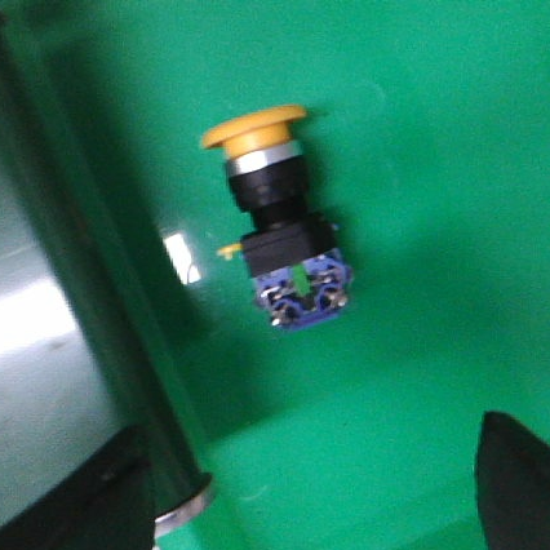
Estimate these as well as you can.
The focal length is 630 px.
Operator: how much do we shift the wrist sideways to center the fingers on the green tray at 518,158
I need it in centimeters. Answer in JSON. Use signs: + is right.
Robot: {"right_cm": 7.9}
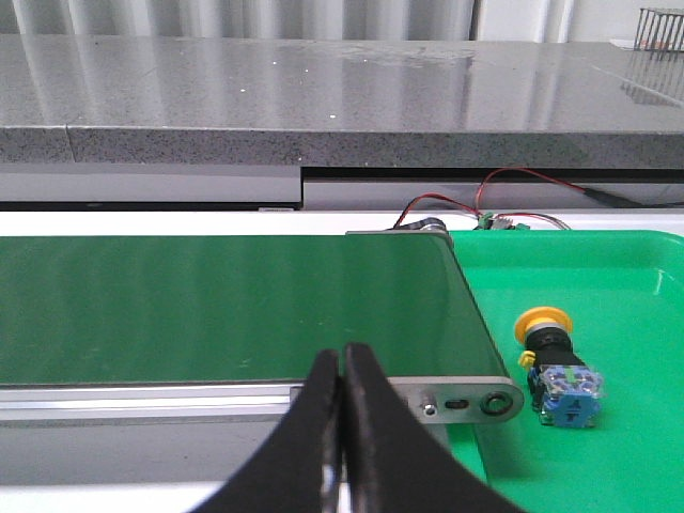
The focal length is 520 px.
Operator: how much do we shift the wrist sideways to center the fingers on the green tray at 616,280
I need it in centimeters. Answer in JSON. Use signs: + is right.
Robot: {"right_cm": 23.6}
